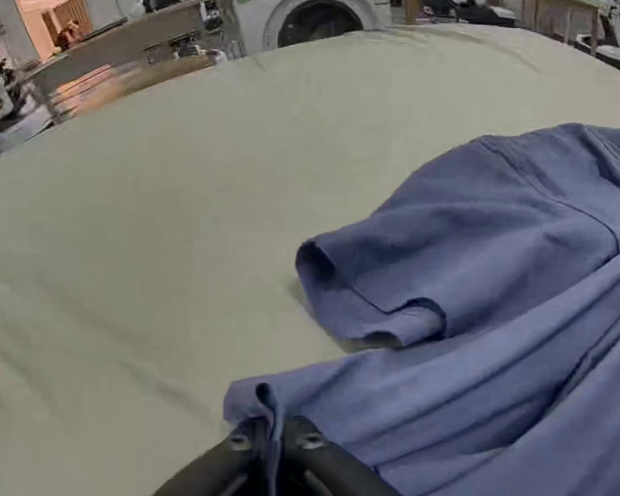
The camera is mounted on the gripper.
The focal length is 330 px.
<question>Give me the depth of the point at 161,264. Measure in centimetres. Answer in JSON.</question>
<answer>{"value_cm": 23.5}</answer>
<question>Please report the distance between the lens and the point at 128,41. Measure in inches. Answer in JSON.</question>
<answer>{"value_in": 37.8}</answer>
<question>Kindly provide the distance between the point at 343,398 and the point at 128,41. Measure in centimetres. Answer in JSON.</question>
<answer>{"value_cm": 135.3}</answer>
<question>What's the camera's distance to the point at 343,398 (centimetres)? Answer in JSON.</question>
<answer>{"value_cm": 12.2}</answer>
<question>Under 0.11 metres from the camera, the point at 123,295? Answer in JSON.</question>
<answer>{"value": false}</answer>
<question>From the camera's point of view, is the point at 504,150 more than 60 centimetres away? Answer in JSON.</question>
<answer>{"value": false}</answer>
